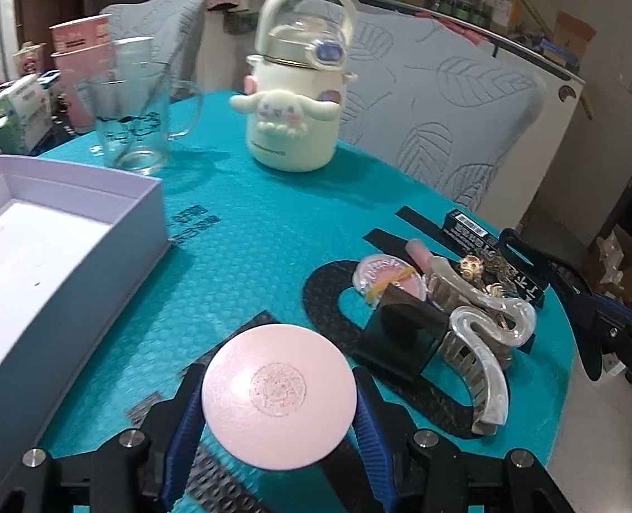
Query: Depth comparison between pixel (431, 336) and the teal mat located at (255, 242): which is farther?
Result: That would be the teal mat located at (255, 242).
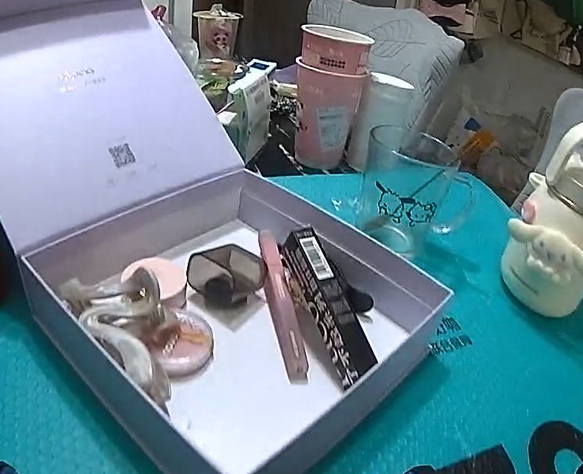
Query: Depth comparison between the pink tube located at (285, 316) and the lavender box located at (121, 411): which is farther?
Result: That would be the pink tube.
